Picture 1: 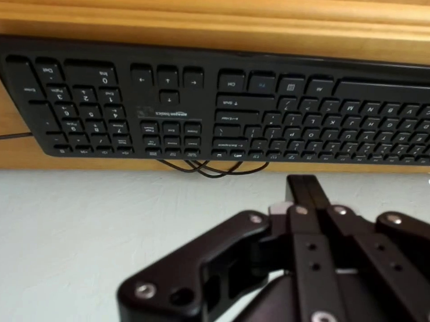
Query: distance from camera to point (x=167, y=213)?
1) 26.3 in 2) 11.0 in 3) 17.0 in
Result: 3
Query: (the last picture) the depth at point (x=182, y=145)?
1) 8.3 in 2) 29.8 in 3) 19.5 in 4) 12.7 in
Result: 4
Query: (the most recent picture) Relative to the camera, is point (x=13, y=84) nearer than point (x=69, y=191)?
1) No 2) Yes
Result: 2
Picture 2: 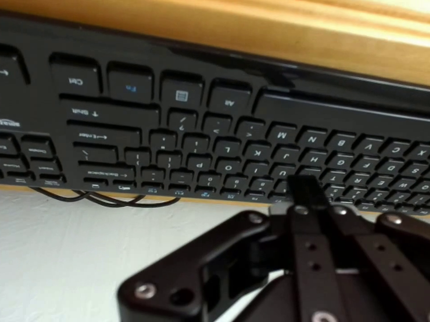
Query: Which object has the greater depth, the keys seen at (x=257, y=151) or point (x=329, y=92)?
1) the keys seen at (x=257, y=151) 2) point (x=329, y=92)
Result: 1
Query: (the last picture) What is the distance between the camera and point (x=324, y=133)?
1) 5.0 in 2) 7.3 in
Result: 2
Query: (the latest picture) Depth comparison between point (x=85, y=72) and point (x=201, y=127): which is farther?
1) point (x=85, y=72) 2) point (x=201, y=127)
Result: 2
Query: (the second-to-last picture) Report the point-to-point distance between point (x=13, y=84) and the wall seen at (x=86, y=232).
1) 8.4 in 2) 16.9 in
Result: 1
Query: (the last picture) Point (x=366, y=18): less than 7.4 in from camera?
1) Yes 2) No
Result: 1
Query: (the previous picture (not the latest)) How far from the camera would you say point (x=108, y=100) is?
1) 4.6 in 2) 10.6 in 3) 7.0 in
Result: 2
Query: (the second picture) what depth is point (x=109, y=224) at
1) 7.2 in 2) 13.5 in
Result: 2
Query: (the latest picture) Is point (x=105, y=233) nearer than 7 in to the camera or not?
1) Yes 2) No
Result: 2
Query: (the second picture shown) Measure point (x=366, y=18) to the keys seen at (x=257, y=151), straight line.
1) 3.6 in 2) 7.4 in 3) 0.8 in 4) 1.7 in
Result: 1
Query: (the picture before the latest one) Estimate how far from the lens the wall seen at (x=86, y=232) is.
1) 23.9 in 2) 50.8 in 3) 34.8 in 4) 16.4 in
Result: 4
